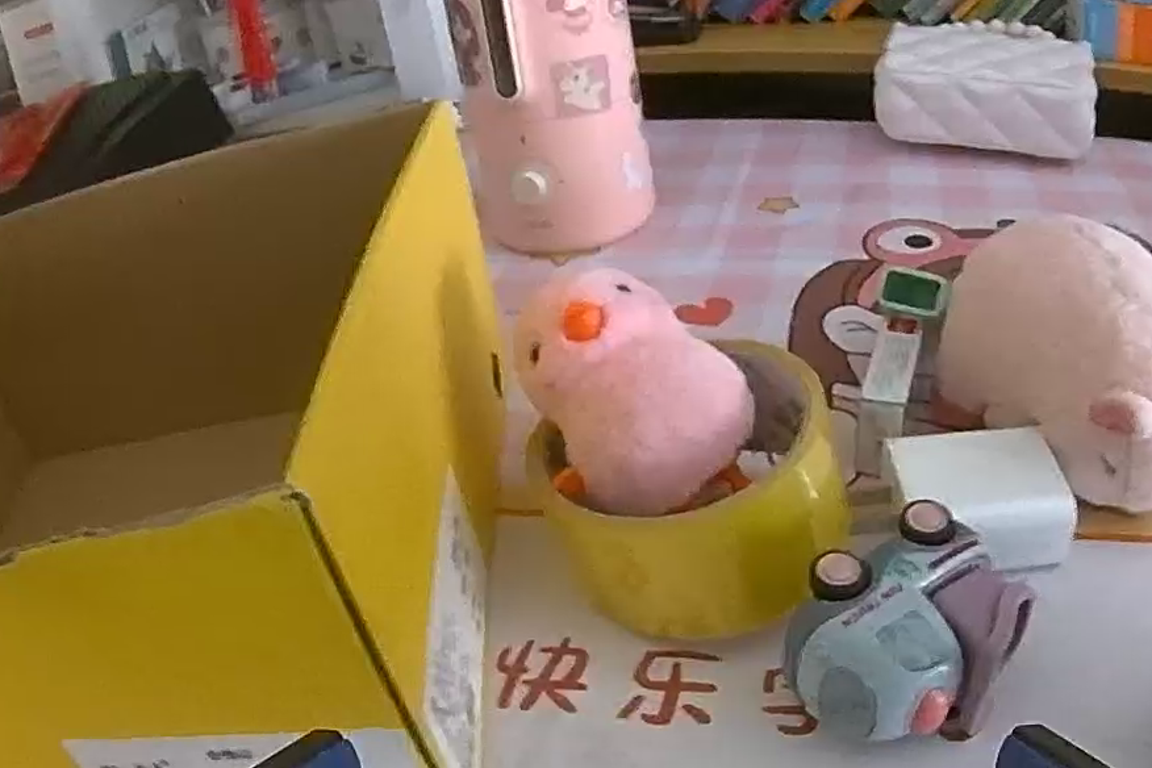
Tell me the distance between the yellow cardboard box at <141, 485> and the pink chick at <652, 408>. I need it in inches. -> 9.4
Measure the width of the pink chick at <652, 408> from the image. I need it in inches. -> 1.8
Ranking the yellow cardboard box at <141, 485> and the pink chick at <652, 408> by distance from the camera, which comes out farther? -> yellow cardboard box
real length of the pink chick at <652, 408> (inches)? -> 2.8
